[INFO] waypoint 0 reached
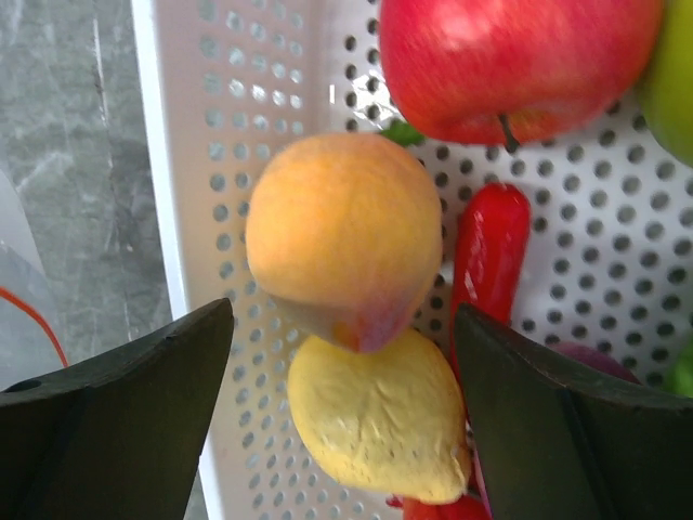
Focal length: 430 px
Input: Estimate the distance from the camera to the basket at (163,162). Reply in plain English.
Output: Around 5.6 in.
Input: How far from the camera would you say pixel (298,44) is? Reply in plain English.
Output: I'd say 7.3 in.
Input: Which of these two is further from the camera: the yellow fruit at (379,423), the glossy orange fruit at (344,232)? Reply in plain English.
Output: The yellow fruit, it's more distant.
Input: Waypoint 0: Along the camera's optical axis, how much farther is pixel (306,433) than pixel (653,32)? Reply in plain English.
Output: 2.6 in, approximately.
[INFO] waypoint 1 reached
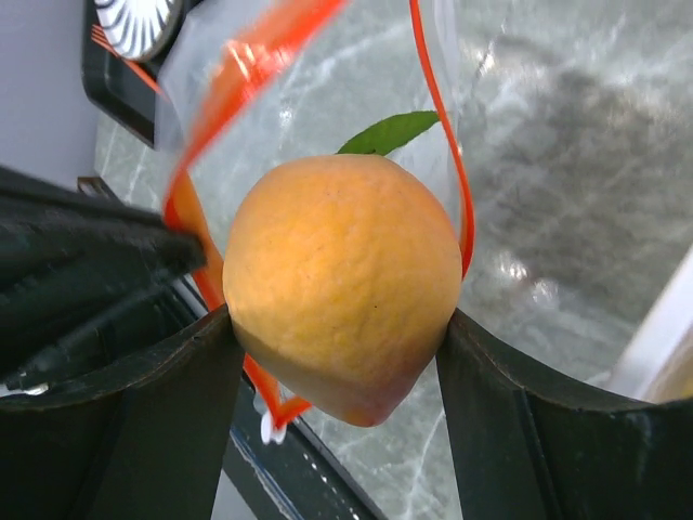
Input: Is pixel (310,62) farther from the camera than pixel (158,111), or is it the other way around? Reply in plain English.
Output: My answer is pixel (158,111).
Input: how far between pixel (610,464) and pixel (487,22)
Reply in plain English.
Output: About 9.1 in.
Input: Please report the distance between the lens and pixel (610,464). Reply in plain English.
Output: Around 2.0 in.
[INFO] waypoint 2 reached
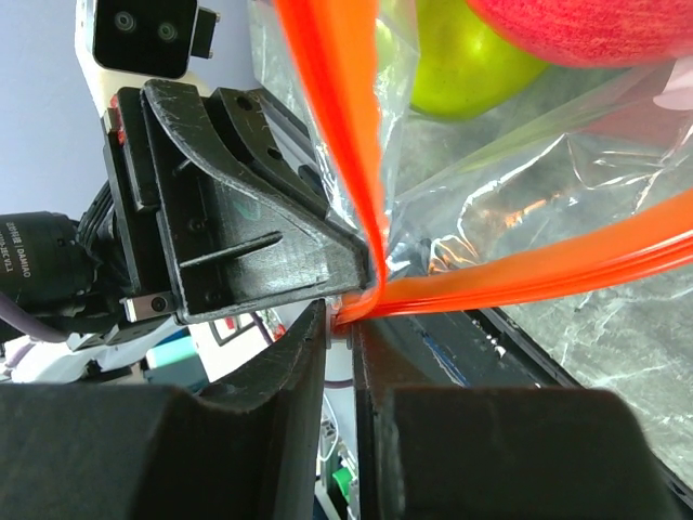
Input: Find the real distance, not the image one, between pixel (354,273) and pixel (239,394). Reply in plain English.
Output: Around 2.5 in, point to point.
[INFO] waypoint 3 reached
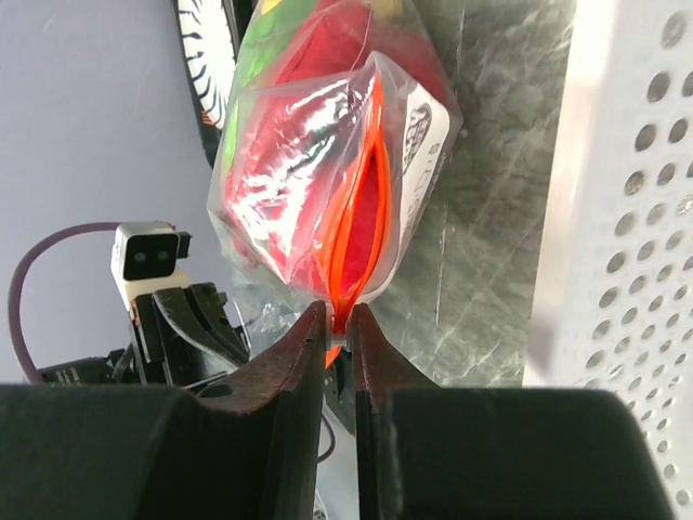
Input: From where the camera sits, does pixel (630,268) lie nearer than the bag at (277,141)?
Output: yes
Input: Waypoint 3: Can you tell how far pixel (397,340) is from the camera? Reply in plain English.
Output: It's 15.0 in away.
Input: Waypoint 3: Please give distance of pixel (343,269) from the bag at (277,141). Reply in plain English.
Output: It comes to 2.1 in.
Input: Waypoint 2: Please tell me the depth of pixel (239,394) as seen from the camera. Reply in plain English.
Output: Looks like 2.7 in.
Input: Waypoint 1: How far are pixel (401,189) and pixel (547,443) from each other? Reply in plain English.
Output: I'd say 2.9 in.
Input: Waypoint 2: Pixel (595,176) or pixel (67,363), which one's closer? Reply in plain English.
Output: Should be pixel (595,176).
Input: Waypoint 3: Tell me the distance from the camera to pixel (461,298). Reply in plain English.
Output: I'd estimate 11.3 in.
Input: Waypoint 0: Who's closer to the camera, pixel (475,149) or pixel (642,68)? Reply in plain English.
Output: pixel (642,68)
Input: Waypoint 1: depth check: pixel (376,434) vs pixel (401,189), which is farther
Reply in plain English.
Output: Looks like pixel (376,434).
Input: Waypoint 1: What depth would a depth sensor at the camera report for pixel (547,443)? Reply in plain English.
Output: Roughly 2.3 in.
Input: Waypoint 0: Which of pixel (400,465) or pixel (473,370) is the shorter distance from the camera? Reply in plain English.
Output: Pixel (473,370) is nearer.
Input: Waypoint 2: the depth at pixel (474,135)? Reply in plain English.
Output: Estimated at 10.1 in.
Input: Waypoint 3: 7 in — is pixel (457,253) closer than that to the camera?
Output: no
